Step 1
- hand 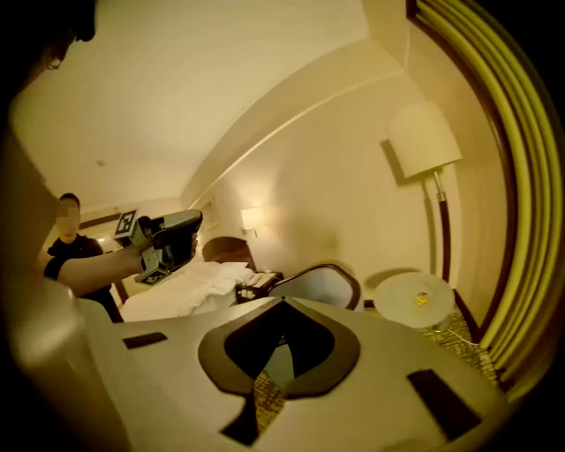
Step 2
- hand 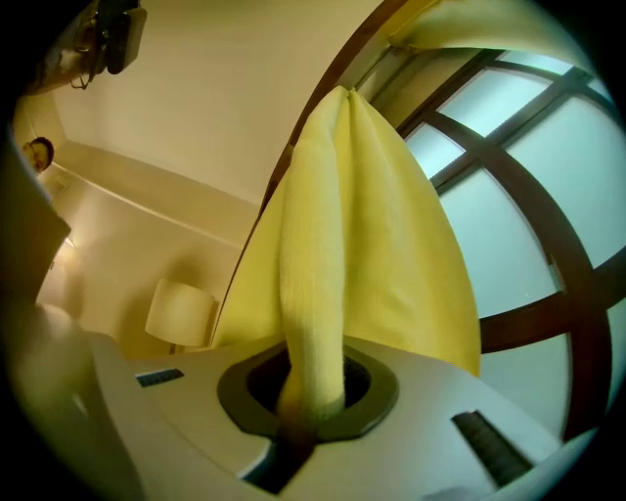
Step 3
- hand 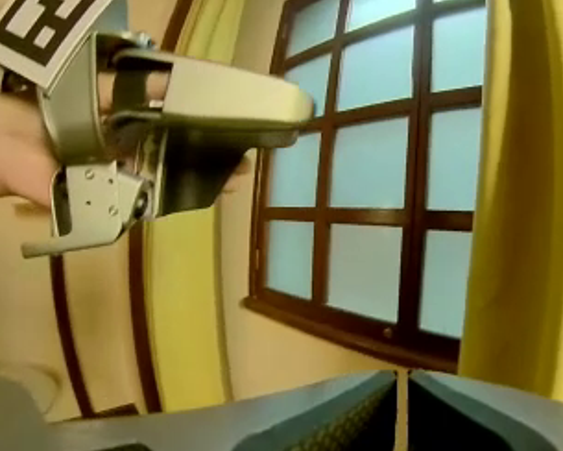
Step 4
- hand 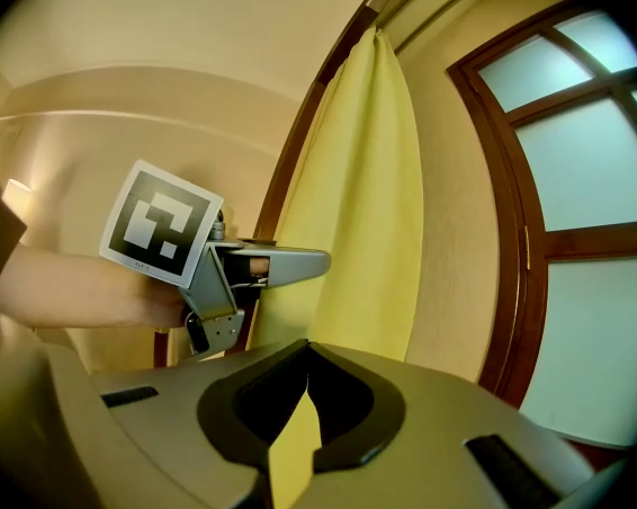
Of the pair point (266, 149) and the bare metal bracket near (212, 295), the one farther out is point (266, 149).
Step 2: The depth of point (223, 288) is 1.17 m.
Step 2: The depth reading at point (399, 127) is 0.36 m.
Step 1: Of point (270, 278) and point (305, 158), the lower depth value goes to point (305, 158).
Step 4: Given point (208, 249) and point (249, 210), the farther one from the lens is point (249, 210).
